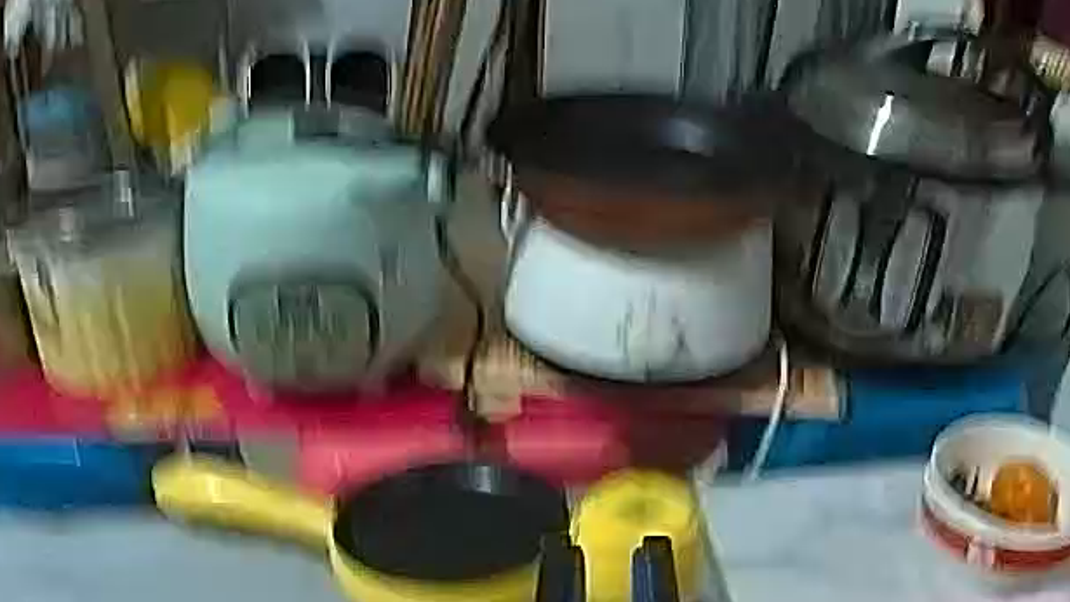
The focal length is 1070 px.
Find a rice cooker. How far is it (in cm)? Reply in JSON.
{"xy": [317, 267], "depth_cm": 76.7}
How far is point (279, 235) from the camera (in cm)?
76.3
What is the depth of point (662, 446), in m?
0.846
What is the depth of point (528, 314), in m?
0.857
